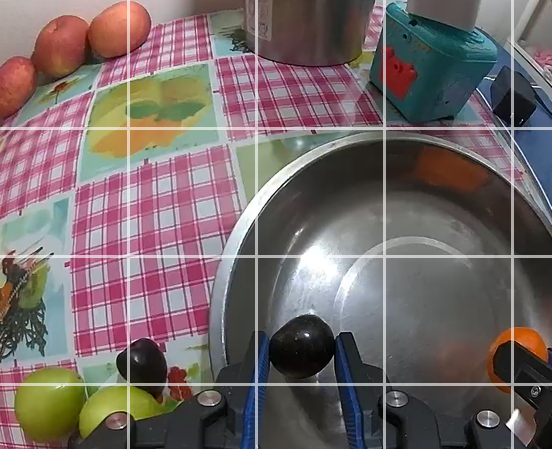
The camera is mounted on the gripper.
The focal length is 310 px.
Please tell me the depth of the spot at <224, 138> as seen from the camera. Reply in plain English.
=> About 8.5 inches from the camera.
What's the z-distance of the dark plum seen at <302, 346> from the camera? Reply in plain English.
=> Around 4.1 inches.
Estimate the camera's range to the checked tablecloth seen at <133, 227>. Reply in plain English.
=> I'd estimate 7.3 inches.
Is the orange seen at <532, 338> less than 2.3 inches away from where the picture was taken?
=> No.
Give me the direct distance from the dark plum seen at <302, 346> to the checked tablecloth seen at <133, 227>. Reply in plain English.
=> About 5.4 inches, straight-line.
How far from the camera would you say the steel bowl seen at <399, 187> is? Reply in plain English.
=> It's 7.5 inches away.
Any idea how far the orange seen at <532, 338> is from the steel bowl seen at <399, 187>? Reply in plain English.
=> roughly 5.0 inches
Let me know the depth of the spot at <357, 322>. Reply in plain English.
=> Around 6.3 inches.
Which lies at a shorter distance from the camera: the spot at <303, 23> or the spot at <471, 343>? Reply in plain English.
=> The spot at <471, 343> is nearer.
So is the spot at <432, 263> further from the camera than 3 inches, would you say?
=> Yes.
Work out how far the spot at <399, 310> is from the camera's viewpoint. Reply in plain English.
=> Maybe 6.4 inches.
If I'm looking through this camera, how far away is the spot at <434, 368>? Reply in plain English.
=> Maybe 5.7 inches.
